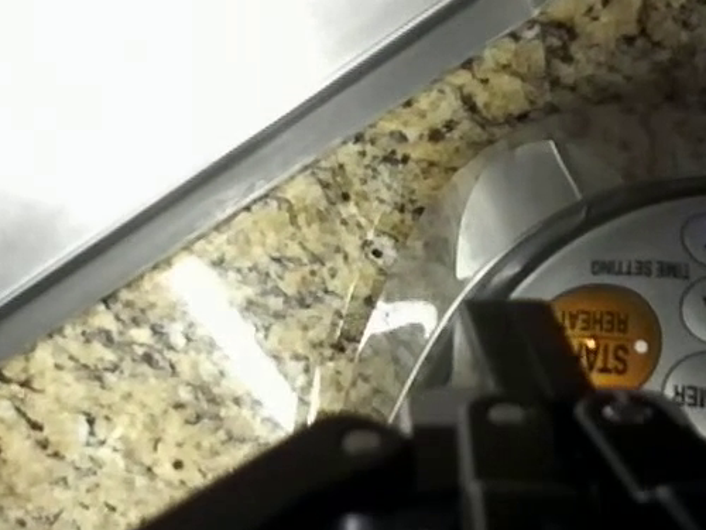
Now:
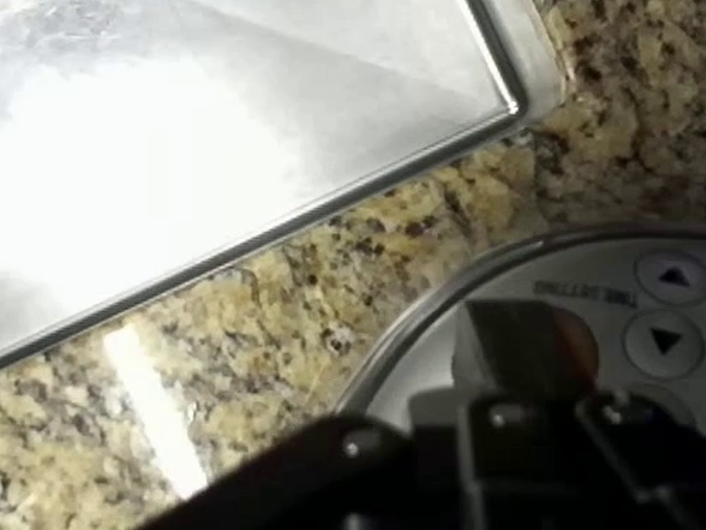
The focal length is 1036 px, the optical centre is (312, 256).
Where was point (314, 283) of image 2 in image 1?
[347, 200]
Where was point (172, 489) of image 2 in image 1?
[246, 403]
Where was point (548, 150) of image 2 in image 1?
[556, 39]
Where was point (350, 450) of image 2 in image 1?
on the gripper
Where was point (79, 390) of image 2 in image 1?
[143, 331]
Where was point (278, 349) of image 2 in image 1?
[323, 265]
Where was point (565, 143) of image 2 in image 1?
[572, 30]
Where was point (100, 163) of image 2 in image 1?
[100, 77]
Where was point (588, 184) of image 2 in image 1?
[598, 66]
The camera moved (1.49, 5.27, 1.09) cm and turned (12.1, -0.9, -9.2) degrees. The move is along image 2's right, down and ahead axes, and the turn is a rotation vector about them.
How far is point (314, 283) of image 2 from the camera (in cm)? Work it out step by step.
Same point in image 1: (347, 200)
Lens distortion: small
Corrected for the turn = (347, 200) rotated by (-12.1, 0.9, 9.2) degrees = (355, 427)
Parallax in y = 427 - 283 = 144 px
Pixels from centre = 427 - 256 = 171 px
Depth = (focal length · move down - pixels from centre · move ahead) / parallax = (1036 · 5.27 - 171 · 1.09) / 144 = (5459.72 - 186.39) / 144 = 5273.33 / 144 = 36.6 cm
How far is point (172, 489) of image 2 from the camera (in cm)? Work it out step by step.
Same point in image 1: (246, 403)
Lens distortion: small
Corrected for the turn = (246, 403) rotated by (-12.1, 0.9, 9.2) degrees = (217, 623)
Parallax in y = 623 - 489 = 134 px
Pixels from centre = 623 - 256 = 367 px
Depth = (focal length · move down - pixels from centre · move ahead) / parallax = (1036 · 5.27 - 367 · 1.09) / 134 = (5459.72 - 400.03) / 134 = 5059.69 / 134 = 37.8 cm
